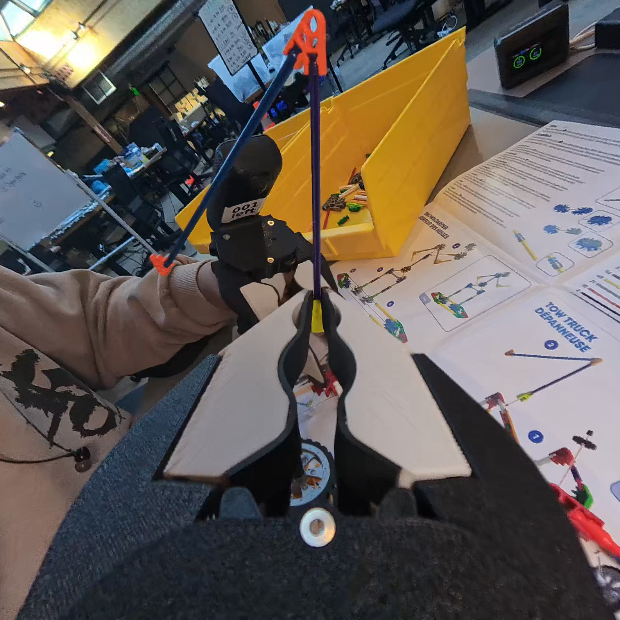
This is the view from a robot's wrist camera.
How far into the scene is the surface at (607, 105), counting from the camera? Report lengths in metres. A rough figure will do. 0.30 m
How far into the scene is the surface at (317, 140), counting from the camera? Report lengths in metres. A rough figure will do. 0.12 m
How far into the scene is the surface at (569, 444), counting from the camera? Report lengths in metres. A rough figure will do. 0.15 m
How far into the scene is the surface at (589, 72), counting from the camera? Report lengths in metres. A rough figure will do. 0.36 m
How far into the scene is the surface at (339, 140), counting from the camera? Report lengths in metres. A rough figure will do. 0.53 m
